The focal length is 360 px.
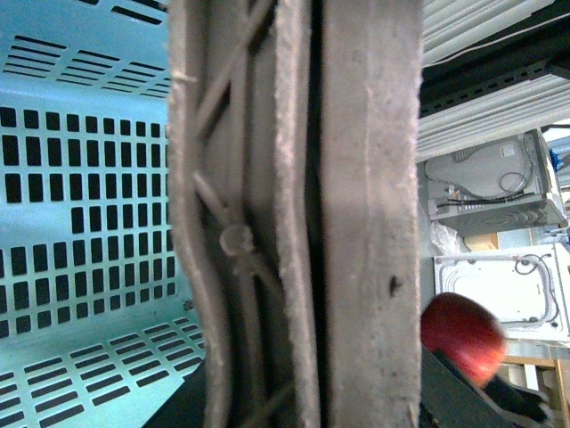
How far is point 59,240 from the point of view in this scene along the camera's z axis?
0.276 metres

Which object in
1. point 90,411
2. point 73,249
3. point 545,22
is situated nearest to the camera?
point 90,411

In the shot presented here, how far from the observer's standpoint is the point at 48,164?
10.38 inches

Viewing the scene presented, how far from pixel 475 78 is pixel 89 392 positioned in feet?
2.419

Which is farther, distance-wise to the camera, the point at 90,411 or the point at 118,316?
the point at 118,316

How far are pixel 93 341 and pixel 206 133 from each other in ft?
0.960

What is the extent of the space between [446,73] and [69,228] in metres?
0.687

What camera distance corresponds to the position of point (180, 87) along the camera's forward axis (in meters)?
0.077

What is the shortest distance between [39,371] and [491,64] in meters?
0.762

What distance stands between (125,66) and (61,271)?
0.549 feet

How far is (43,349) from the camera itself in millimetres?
276

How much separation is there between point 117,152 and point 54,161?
4.8cm

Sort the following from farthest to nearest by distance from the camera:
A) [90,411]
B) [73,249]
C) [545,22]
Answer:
[545,22] → [73,249] → [90,411]

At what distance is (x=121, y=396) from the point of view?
245mm

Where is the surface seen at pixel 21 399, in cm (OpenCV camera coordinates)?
(-17.5, 12.1, 23.5)

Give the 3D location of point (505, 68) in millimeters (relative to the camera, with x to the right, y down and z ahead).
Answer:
(387, -261, 616)

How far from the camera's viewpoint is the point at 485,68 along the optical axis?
63.2cm

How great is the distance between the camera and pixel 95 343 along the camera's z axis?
0.992 feet

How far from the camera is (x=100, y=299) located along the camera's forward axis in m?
0.304

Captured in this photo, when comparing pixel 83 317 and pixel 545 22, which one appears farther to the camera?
pixel 545 22

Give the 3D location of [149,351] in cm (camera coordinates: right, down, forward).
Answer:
(-11.4, 11.3, 29.7)

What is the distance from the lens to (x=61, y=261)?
0.918 ft

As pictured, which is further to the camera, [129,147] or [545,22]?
[545,22]
